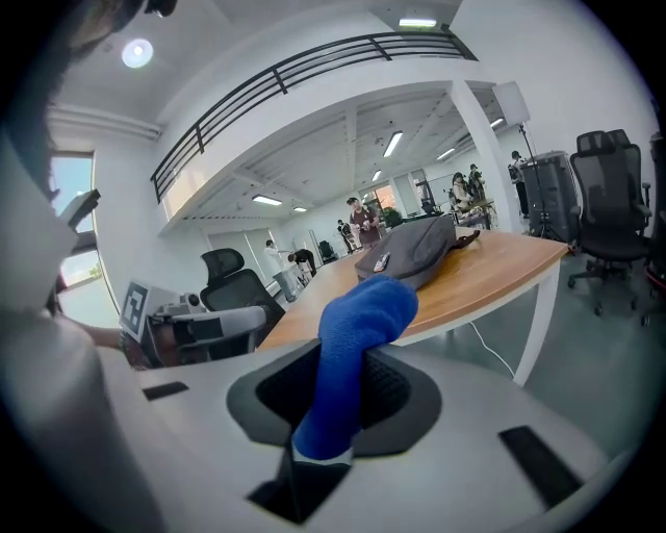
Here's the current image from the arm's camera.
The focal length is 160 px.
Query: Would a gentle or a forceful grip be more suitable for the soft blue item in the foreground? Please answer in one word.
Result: Gentle
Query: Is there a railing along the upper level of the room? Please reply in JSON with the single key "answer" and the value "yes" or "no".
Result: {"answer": "yes"}
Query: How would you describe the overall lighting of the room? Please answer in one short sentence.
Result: The room is brightly lit.
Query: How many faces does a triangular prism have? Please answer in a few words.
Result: It has five faces.
Query: Need the closer of the blue cloth at <359, 311> and pixel <321, 152> to the camera.
Result: blue cloth at <359, 311>
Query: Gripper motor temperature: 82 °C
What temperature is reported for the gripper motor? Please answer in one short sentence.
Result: The gripper motor temperature is 82 °C.
